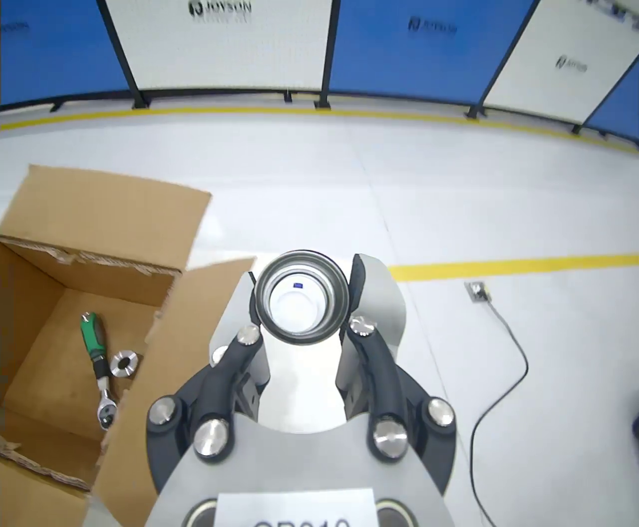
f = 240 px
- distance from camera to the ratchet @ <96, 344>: 40 cm
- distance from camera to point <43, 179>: 35 cm
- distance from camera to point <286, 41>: 165 cm
